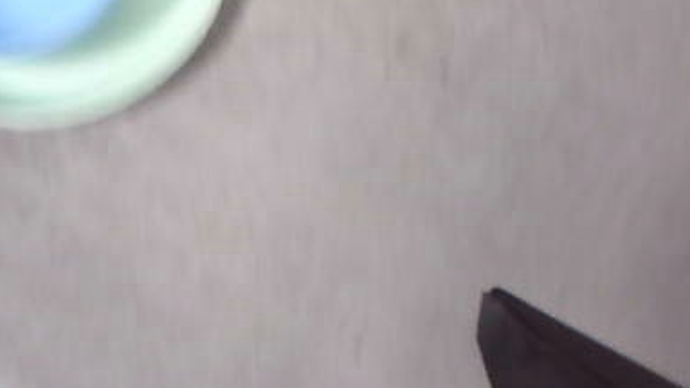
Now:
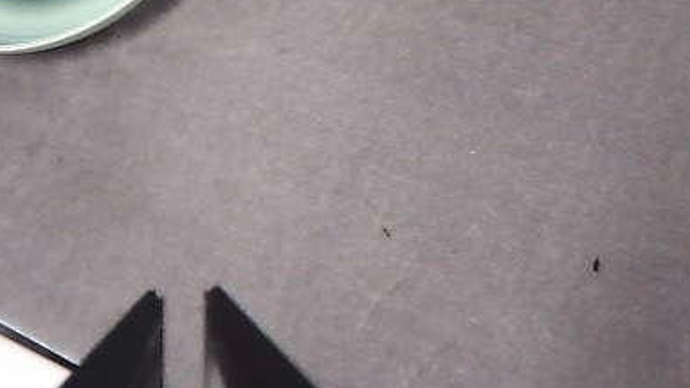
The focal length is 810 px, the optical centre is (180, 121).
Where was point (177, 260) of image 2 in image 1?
[159, 347]
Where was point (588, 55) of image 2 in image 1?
[562, 207]
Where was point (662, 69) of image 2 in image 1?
[626, 233]
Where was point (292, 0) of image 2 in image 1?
[294, 101]
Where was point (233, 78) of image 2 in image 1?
[228, 173]
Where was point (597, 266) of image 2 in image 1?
out of view
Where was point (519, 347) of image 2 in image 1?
out of view
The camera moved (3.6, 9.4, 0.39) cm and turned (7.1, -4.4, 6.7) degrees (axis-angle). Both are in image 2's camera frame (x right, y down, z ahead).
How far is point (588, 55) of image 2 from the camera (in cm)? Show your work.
In image 1: (562, 207)
Lens distortion: small
Corrected for the turn = (562, 207) rotated by (-7.1, 4.4, -6.7) degrees = (663, 264)
Parallax in y = 264 - 55 = 209 px
Pixels from centre = 264 - 121 = 143 px
Depth = (focal length * move down - pixels from centre * move ahead) / parallax = (810 * 9.4 - 143 * 0.39) / 209 = (7614 - 55.77) / 209 = 7558.23 / 209 = 36.2 cm
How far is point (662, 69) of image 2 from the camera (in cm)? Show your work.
In image 1: (626, 233)
Lens distortion: small
Corrected for the turn = (626, 233) rotated by (-7.1, 4.4, -6.7) degrees = (739, 284)
Parallax in y = 284 - 69 = 215 px
Pixels from centre = 284 - 121 = 163 px
Depth = (focal length * move down - pixels from centre * move ahead) / parallax = (810 * 9.4 - 163 * 0.39) / 215 = (7614 - 63.57) / 215 = 7550.43 / 215 = 35.1 cm
